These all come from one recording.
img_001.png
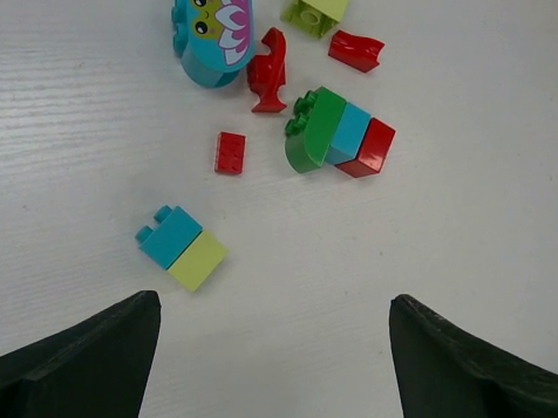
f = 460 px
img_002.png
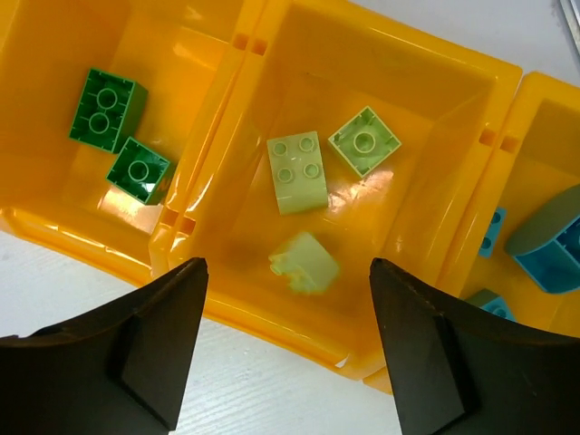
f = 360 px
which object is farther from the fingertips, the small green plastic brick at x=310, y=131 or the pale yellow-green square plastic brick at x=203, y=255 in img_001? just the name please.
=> small green plastic brick
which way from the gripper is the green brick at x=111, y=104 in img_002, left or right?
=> left
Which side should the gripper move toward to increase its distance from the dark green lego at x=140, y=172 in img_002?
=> right
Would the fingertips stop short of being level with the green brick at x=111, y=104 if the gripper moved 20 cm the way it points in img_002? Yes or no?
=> No.
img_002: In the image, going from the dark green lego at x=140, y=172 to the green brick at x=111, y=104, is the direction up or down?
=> up
